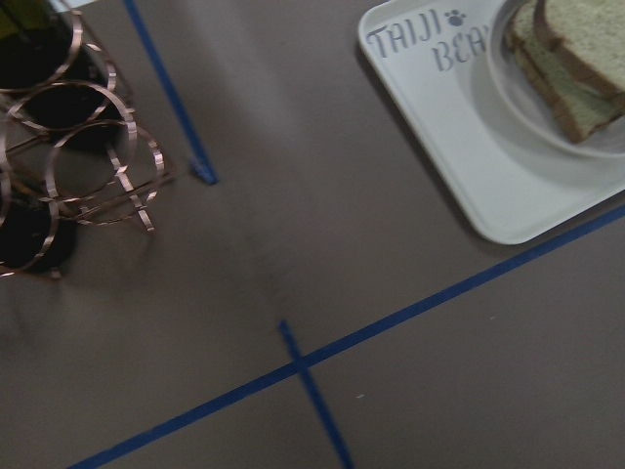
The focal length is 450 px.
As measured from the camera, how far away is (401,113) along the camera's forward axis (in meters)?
0.441

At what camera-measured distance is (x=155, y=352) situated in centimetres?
38.3

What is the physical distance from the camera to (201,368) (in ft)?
1.251

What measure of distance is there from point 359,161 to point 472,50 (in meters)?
0.170

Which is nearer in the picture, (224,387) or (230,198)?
(224,387)

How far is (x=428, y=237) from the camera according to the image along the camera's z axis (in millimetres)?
414

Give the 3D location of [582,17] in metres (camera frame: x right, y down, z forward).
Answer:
(0.237, -0.194, 0.398)

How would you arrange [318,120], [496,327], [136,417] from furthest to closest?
1. [318,120]
2. [496,327]
3. [136,417]

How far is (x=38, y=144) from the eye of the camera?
1.375 feet

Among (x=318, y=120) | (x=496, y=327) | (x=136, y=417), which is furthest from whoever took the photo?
(x=318, y=120)

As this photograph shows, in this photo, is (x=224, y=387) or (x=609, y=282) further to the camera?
(x=609, y=282)

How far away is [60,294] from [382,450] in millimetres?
302

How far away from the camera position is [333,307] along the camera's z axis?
39.6 cm

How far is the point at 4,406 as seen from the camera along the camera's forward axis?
369 millimetres

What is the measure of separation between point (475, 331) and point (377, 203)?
0.142 m

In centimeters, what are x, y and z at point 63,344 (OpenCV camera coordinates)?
(-21.0, 9.0, 38.2)

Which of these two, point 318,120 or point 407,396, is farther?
point 318,120

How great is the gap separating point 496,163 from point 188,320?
12.47 inches

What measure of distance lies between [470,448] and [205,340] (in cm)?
23.8

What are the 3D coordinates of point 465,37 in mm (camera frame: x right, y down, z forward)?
(156, -204, 464)

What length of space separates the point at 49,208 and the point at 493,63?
431 mm

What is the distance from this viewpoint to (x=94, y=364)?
0.379 m

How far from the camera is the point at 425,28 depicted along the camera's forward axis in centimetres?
46.4
